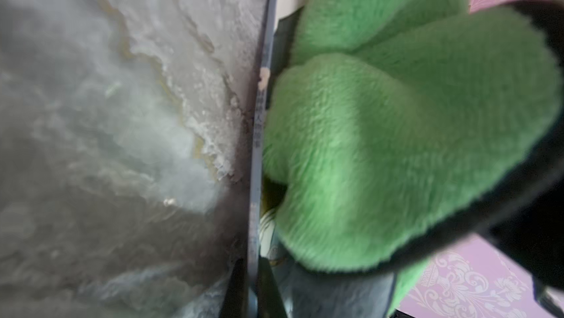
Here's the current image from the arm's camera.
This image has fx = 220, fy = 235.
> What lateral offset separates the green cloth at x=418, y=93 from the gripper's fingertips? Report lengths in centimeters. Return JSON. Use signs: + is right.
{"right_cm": 5.1}
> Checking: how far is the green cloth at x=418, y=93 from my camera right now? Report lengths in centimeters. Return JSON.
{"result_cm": 6.9}
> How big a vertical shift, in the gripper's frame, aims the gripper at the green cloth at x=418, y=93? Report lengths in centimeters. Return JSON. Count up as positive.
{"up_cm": 6.9}
